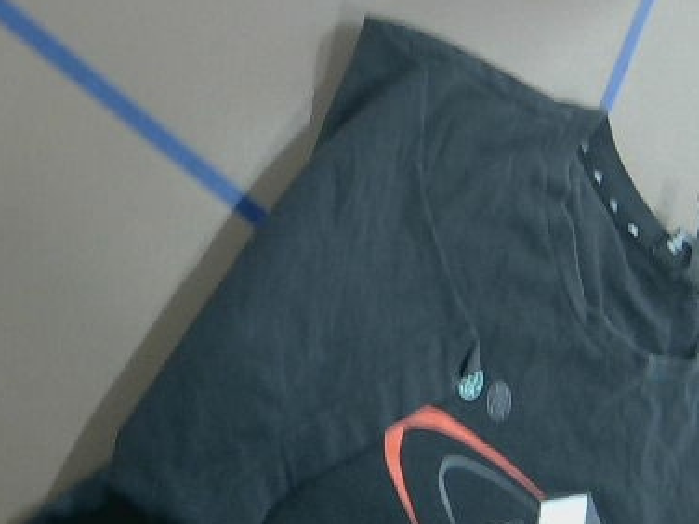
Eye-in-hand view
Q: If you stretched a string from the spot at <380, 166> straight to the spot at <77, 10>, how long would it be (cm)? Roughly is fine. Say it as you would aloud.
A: sixteen centimetres
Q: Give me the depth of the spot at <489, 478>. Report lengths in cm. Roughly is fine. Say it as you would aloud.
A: forty-five centimetres
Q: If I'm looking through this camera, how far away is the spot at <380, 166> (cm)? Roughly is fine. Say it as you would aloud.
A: forty-two centimetres
